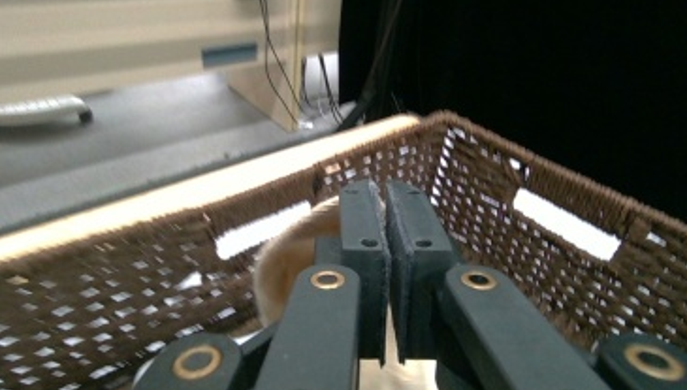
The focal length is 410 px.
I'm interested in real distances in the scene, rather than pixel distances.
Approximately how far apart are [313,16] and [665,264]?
1.564 meters

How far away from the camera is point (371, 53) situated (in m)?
1.572

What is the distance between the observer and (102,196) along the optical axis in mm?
1345

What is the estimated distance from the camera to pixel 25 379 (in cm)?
21.9

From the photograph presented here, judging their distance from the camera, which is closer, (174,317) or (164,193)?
(174,317)

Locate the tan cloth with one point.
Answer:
[281,260]

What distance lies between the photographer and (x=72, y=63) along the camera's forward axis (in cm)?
117.6

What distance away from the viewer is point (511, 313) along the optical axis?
0.063 metres

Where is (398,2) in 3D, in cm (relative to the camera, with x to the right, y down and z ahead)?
(18.4, -64.8, 137.3)

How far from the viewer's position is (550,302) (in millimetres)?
342

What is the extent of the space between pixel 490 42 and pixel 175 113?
4.459 feet

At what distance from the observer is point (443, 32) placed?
4.547 ft

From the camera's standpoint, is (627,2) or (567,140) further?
(567,140)

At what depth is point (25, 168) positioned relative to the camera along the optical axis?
4.675 feet

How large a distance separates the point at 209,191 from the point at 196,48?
1.122 m

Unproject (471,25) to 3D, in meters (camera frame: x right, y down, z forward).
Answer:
(0.406, -0.539, 1.297)

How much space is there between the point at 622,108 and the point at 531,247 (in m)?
0.931

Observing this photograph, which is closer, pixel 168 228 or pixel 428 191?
pixel 168 228
